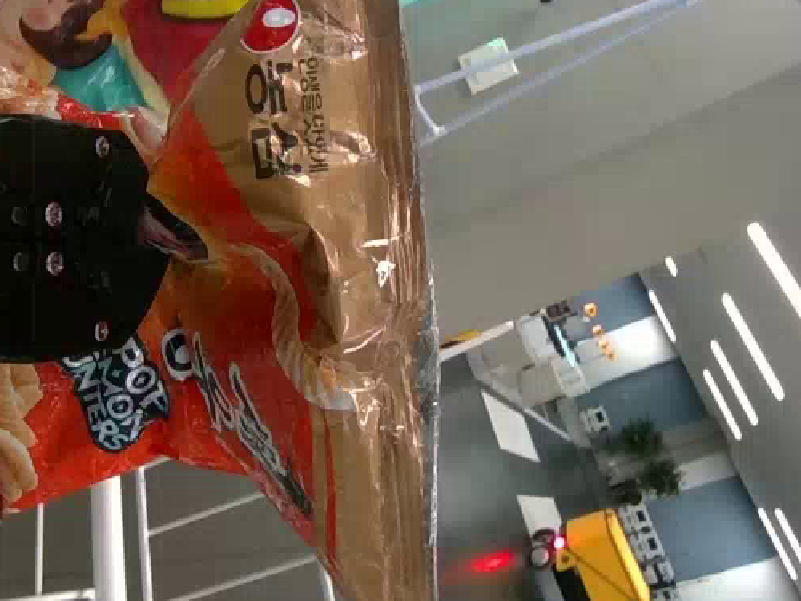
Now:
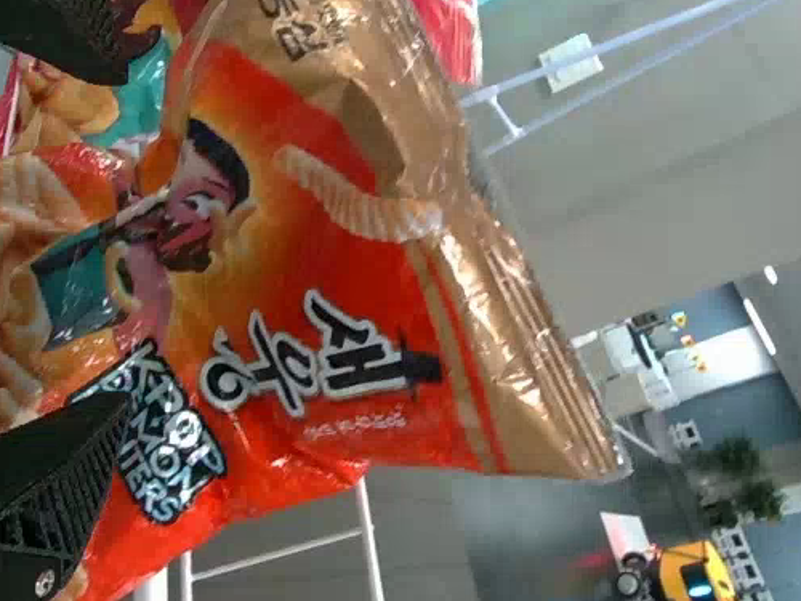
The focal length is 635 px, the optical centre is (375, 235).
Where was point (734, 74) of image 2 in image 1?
[635, 81]
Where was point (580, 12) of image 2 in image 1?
[499, 16]
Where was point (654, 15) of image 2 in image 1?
[564, 23]
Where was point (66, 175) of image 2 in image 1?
moved
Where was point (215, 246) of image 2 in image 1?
moved
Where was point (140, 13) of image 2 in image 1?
[91, 22]
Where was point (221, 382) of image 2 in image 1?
[177, 353]
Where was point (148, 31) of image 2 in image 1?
[98, 38]
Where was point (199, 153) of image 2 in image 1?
moved
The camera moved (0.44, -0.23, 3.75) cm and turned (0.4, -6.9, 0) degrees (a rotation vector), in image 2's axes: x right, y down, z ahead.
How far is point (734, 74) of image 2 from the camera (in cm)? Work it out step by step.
Same point in image 1: (635, 81)
Lens distortion: small
Without the rotation = (635, 81) rotated by (-0.4, 6.9, 0) degrees = (729, 77)
Parallax in x = 729 - 734 = -5 px, too small to triangulate
Depth ≈ 123.6 cm
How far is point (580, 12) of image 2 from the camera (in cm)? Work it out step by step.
Same point in image 1: (499, 16)
Lens distortion: small
Without the rotation = (499, 16) rotated by (-0.4, 6.9, 0) degrees = (580, 14)
Parallax in y = 14 - 12 = 2 px, too small to triangulate
Depth ≈ 149.1 cm
